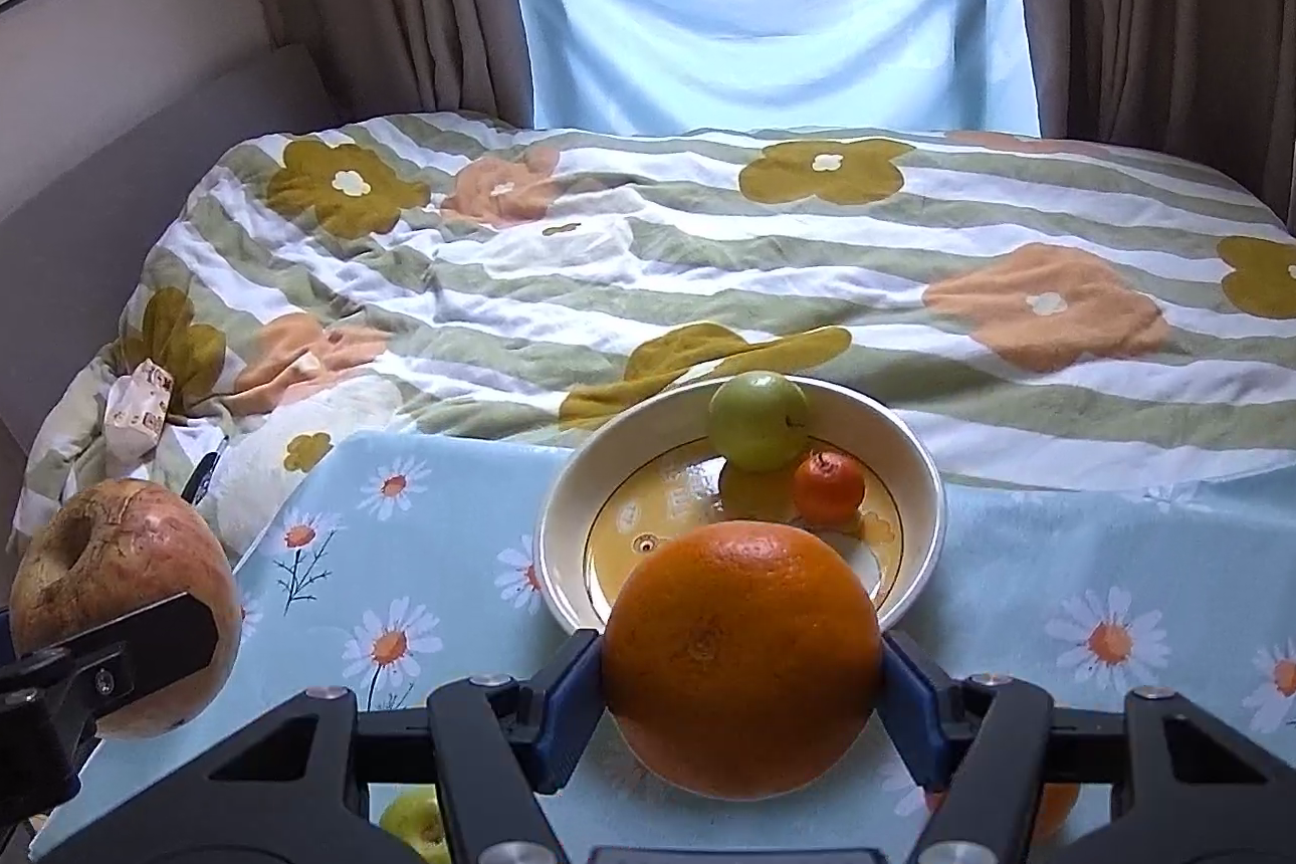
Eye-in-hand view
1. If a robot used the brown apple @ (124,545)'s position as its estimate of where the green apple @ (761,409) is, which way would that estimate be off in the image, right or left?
Left.
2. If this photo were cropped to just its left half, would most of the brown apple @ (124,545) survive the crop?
Yes.
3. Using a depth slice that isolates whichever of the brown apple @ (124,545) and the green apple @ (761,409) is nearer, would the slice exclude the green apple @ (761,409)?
Yes.
